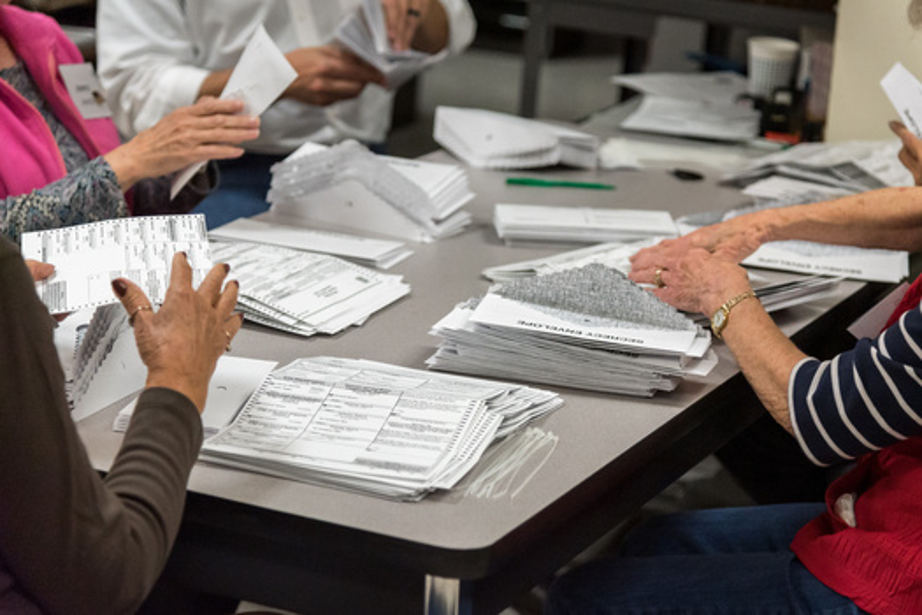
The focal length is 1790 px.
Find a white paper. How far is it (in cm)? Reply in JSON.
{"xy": [115, 257], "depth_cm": 174.6}
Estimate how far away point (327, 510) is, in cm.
158.0
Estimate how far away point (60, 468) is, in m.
1.437
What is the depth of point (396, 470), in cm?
161.3
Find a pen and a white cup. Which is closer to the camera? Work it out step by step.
Pen: at (555, 183), depth ~ 252.7 cm
White cup: at (771, 64), depth ~ 297.4 cm
Depths: 252.7 < 297.4
Answer: pen
